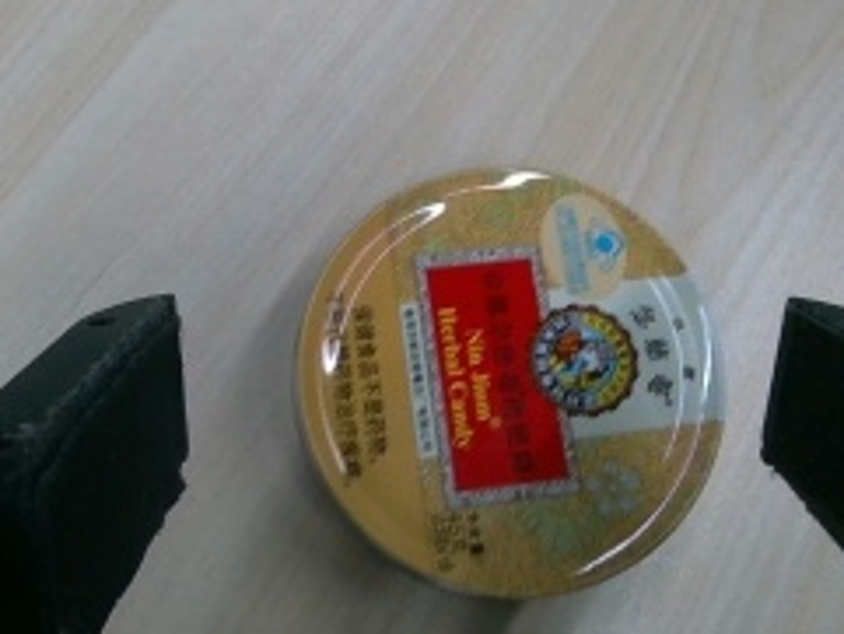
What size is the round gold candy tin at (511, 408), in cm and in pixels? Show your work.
Actual size ≈ 6.9 cm
Endpoints: (511, 173), (511, 597)
Size in the image = 597 - 173 = 424 px
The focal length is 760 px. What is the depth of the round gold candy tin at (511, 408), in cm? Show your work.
Depth = focal length * actual size / size in the image = 760 * 6.9 / 424 = 12.4 cm
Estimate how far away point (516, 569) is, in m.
0.114
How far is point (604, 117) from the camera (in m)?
0.165
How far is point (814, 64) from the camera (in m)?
0.173
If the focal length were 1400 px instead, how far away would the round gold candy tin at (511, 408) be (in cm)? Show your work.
Depth = focal length * actual size / size in the image = 1400 * 6.9 / 424 = 22.8 cm
